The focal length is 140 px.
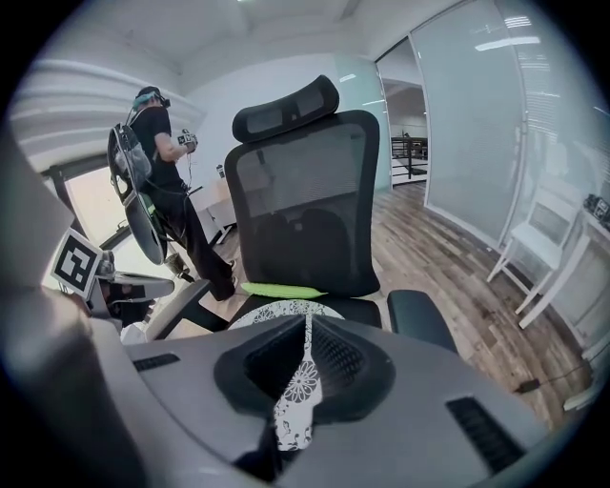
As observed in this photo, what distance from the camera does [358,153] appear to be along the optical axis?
0.326 m

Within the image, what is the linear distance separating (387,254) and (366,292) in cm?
88.0

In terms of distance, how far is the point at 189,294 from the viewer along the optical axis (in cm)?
32.8

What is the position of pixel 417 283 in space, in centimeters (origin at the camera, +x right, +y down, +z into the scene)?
(76.7, 27.2, 84.0)

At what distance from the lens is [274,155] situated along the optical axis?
0.401 meters

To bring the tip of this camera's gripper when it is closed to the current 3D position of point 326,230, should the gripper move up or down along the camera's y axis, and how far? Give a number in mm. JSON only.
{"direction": "up", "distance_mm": 92}

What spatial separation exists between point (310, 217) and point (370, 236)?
171 millimetres

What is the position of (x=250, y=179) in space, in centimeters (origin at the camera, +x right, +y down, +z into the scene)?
(-19.1, -21.7, 44.1)

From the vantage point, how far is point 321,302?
0.459m

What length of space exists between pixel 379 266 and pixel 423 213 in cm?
115.1

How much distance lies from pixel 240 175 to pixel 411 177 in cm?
340.3

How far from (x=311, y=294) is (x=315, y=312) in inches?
3.21

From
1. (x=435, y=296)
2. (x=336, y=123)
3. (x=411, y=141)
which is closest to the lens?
(x=336, y=123)

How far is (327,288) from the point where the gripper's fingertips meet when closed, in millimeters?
383

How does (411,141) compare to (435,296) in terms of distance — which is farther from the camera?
(411,141)

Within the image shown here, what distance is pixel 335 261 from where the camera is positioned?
1.352ft

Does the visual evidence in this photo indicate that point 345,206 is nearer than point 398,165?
Yes

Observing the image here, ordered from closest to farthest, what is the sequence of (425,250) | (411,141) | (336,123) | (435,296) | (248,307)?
(336,123)
(248,307)
(435,296)
(425,250)
(411,141)

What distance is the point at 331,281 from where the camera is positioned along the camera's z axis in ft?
1.473

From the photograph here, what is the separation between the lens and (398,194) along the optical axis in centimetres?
210.9

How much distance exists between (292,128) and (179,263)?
73.93 inches

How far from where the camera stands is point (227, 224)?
235.7 centimetres

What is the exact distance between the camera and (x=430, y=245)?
42.39 inches

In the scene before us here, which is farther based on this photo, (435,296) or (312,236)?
(435,296)

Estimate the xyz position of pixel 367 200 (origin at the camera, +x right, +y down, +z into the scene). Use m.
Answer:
(0.153, -0.111, 0.343)

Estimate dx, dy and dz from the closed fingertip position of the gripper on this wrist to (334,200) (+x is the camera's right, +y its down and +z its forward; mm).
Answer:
(78, -170, 266)

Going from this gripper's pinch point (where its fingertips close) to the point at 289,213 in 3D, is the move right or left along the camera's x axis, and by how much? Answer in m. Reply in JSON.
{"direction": "left", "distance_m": 0.047}
